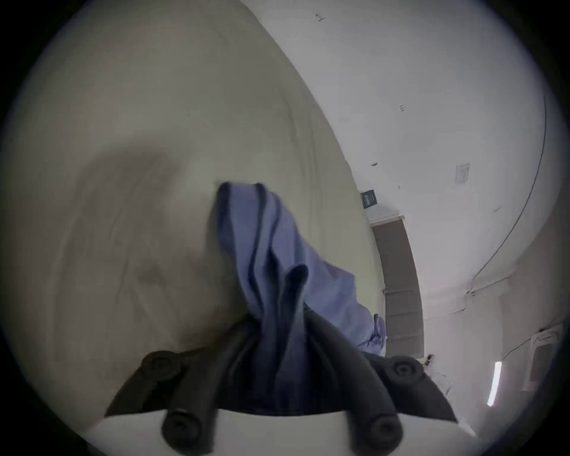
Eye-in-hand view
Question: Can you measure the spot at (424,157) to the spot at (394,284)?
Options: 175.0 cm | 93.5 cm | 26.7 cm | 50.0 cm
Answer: 93.5 cm

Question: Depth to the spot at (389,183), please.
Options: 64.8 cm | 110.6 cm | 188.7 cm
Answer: 110.6 cm

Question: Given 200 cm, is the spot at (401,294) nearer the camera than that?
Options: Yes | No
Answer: Yes

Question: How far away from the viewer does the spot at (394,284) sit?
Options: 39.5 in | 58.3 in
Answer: 39.5 in

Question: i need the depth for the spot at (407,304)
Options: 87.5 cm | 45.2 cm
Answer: 87.5 cm

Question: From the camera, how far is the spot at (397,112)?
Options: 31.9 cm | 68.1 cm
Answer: 68.1 cm

